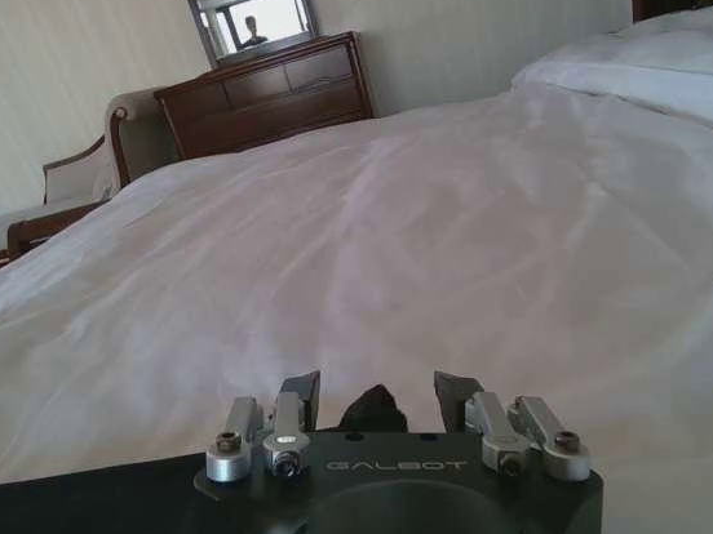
From the lens, the white bed at [465, 230] is about 0.451 m away.
Behind the spot at [602, 49], at a greater camera distance, sits the spot at [76, 13], by 2.212 m.
Seen from the camera, of the spot at [412, 410] and the spot at [351, 336] the further one is the spot at [351, 336].
Behind the spot at [53, 369], at a greater camera distance, sits the spot at [415, 98], by 2.766 m.
The spot at [455, 72] has a depth from the camera of 3.112 m.
From the spot at [76, 13] to the white bed at [465, 230] it is 3.594 m.
The real-world distance between the spot at [351, 336] and the spot at [53, 369] is approximately 0.264 m.
